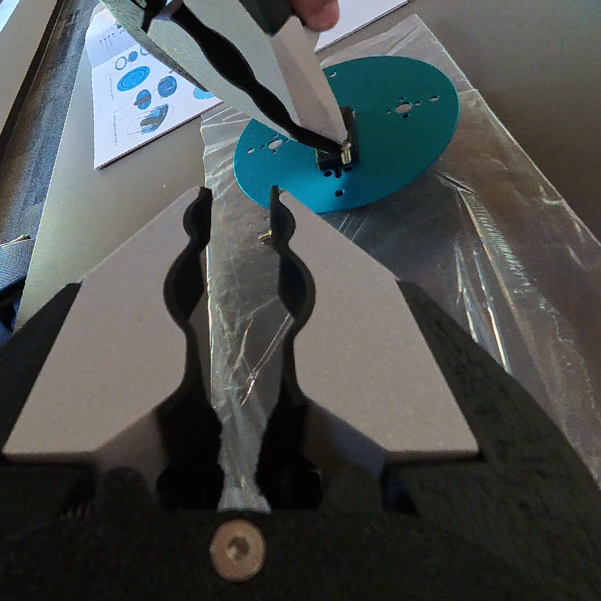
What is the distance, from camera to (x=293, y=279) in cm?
10.4

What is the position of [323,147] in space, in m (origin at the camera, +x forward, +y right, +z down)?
(0.206, 0.010, -0.073)

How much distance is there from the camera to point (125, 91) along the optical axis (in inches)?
16.21

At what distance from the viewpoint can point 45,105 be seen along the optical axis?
237.0cm

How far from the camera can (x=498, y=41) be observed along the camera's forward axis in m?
0.28

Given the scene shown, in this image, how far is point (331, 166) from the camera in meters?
0.22

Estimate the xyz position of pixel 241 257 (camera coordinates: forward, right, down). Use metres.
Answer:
(0.251, -0.035, -0.026)

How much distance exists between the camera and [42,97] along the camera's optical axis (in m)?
2.44

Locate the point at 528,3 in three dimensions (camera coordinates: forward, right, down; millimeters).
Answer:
(288, 147, -195)

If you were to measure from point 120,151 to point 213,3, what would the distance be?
0.24m

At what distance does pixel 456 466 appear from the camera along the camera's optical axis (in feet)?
0.23

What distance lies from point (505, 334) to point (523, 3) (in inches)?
9.43

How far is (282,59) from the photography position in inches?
6.46

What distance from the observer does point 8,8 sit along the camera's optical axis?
9.059ft
